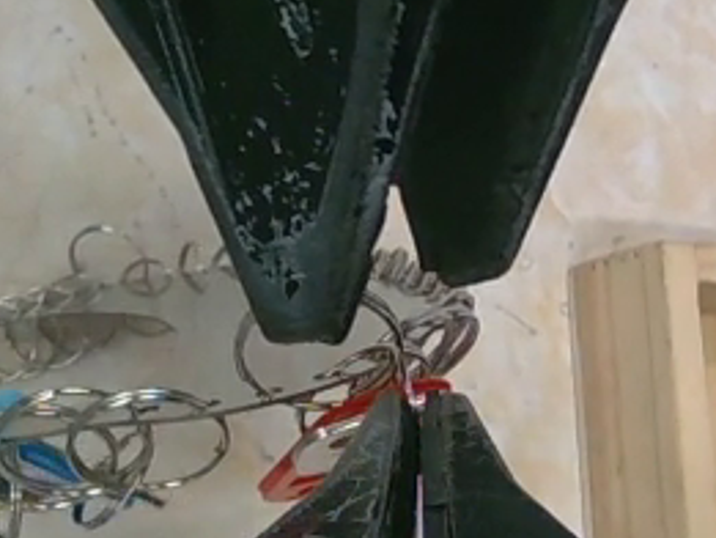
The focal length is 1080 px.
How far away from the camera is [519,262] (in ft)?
1.27

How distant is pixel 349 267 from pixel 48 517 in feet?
0.67

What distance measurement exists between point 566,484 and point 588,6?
28.1 cm

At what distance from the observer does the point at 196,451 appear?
318 mm

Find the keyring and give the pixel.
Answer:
[448, 319]

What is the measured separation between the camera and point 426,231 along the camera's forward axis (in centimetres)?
14.6

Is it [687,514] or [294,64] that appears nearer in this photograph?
[294,64]

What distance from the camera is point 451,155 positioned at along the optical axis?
0.14 metres

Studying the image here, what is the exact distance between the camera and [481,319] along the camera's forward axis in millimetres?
374

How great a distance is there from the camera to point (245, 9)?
11.5 cm

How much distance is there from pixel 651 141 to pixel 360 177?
341 millimetres

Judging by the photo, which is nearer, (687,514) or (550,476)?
(687,514)

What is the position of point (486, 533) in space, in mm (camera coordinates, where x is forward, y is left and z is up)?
(92, -11, -23)

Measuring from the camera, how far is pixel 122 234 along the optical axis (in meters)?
0.32

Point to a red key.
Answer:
[297,465]

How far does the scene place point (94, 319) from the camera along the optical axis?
0.31 metres

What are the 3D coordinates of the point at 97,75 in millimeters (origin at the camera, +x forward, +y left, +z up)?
(325, 76, 57)

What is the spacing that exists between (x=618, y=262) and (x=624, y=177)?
61 mm

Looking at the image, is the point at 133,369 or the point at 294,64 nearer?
the point at 294,64
